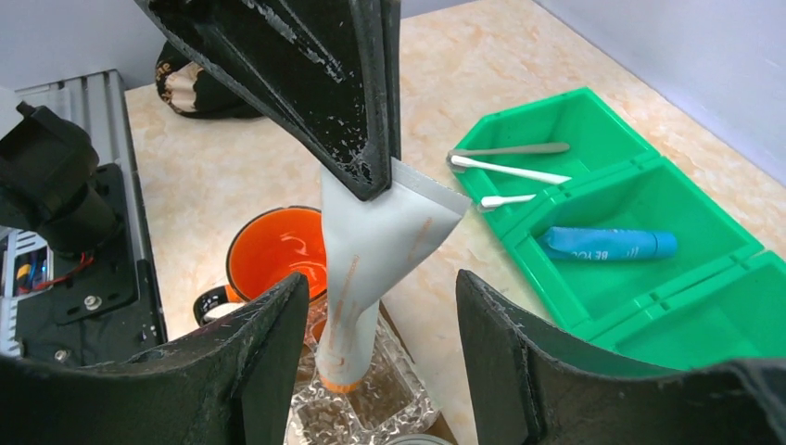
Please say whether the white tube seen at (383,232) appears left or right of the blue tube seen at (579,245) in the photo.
Left
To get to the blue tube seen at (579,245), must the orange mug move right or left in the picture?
Right
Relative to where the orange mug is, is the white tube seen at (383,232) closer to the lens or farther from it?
Closer
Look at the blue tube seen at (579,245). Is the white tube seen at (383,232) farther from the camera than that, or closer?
Closer
